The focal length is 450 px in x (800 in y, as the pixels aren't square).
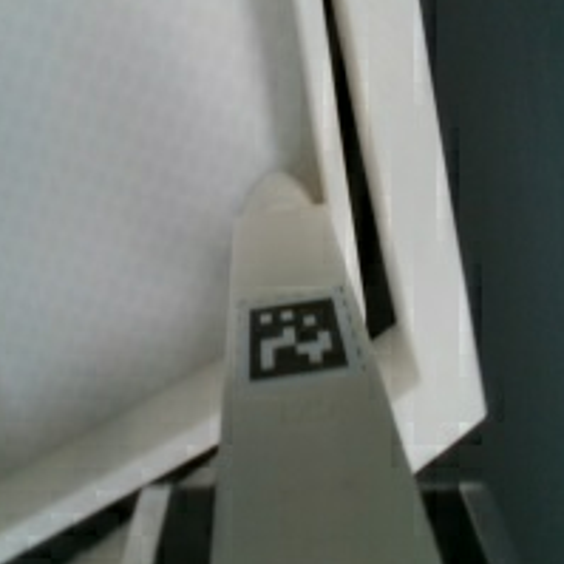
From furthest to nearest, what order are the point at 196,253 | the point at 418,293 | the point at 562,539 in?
the point at 562,539 → the point at 196,253 → the point at 418,293

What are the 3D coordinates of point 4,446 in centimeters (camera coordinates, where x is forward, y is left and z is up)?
(18.6, 11.5, -3.8)

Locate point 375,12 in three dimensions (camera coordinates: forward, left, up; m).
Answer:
(0.136, -0.028, 0.046)

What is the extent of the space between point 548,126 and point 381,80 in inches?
3.24

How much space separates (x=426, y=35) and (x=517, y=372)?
9.5 cm

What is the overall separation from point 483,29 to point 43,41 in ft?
0.521

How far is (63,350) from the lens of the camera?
18.0 centimetres

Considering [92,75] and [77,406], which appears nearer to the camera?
[92,75]

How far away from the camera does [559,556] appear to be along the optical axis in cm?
22.1

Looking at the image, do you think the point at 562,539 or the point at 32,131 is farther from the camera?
the point at 562,539

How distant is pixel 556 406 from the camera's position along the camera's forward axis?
20.3 cm

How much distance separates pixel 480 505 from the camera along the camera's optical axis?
0.264 ft

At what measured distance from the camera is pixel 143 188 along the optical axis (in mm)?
170

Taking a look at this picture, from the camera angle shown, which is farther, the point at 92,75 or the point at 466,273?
the point at 466,273

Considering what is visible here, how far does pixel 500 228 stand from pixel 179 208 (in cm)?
12.9

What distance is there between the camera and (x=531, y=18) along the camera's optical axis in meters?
0.168

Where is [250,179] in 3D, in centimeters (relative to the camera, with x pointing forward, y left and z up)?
(17.1, 1.2, 2.2)

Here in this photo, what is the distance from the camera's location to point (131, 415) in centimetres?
18.5

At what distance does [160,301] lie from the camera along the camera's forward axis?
17.9cm

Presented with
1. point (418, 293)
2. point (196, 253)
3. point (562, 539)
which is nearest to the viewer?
point (418, 293)

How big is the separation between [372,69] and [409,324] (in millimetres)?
52

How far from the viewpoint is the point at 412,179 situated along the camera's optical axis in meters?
0.147

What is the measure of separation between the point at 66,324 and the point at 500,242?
17.6cm
